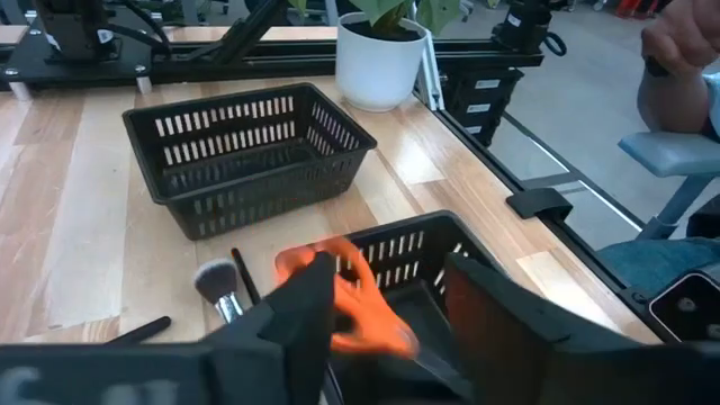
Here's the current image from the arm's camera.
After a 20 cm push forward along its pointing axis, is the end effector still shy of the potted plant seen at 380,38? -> Yes.
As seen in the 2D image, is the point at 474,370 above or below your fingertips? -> Below.
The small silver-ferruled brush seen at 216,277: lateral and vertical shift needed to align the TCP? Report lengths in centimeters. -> Left by 9.9 cm / down by 6.1 cm.
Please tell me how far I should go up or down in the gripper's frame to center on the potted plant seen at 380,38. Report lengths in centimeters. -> Up by 8.9 cm.
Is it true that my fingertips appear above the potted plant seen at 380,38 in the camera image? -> No.
